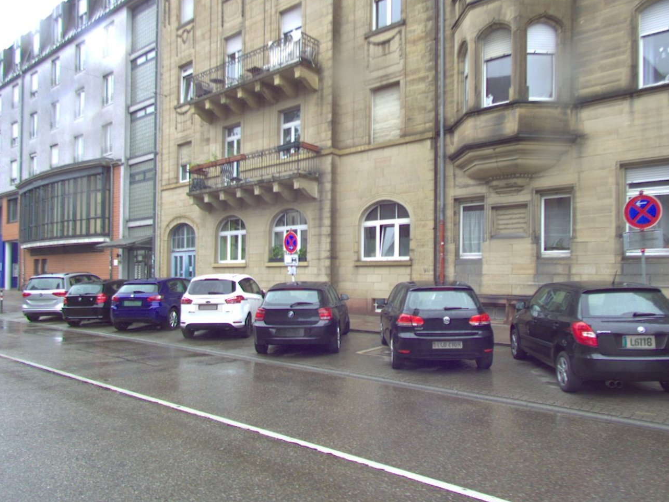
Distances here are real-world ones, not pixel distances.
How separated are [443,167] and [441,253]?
239 cm

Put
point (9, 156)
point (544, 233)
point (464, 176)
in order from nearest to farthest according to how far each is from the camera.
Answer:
1. point (544, 233)
2. point (464, 176)
3. point (9, 156)

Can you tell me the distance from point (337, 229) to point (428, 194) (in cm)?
355

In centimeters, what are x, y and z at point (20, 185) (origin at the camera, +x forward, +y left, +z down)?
(3433, 2081, -424)

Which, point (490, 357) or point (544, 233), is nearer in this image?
point (490, 357)

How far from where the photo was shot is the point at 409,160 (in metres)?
16.0

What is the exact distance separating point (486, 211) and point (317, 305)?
258 inches

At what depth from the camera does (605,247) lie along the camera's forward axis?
40.8 feet

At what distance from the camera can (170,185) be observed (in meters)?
24.6

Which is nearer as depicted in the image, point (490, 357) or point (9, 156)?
point (490, 357)

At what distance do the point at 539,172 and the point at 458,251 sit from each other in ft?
9.82

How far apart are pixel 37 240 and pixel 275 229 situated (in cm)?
2112

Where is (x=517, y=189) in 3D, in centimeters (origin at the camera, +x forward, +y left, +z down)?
(1376, -477, -155)

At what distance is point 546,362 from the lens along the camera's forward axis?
935 centimetres

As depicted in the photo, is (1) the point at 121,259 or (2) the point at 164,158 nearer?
(2) the point at 164,158

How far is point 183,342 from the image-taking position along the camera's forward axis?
12529 millimetres

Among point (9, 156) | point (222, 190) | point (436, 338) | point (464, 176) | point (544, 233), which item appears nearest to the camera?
point (436, 338)

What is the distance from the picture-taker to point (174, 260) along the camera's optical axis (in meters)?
24.7

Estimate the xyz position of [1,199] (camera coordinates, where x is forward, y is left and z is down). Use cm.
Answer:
(3972, 2562, -386)

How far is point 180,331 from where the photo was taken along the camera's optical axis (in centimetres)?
1255

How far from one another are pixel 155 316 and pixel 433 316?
28.1ft

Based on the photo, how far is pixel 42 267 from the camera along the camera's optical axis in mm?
34465

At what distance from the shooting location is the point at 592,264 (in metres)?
12.6
